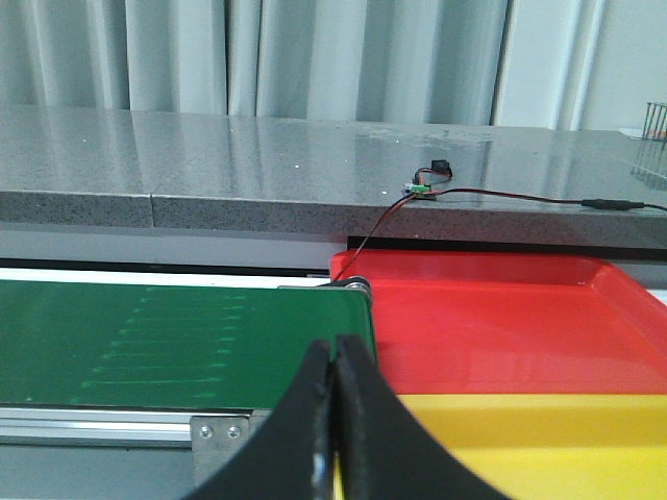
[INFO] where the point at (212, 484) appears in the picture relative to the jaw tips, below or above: below
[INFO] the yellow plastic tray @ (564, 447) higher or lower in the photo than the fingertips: lower
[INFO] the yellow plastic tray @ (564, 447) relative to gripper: 0.158 metres to the right, then 0.192 metres down, then 0.190 metres forward
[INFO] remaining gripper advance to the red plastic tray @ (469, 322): 0.362 metres
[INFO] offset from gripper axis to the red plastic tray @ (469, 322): 0.135 metres to the right, then 0.192 metres down
